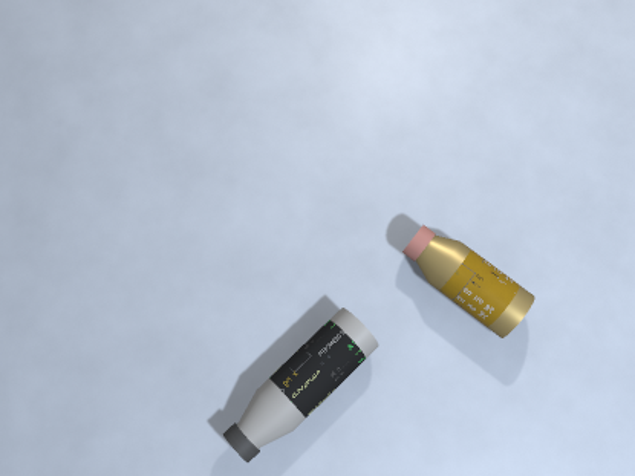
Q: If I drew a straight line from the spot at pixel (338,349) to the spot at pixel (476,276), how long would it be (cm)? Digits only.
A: 12.7
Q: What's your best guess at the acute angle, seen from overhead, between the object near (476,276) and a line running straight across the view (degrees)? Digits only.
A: 38
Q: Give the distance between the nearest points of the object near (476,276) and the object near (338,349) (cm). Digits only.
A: 6.9
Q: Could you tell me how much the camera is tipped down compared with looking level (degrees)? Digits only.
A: 76
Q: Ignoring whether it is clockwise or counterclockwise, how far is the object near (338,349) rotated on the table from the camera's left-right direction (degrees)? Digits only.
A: 44
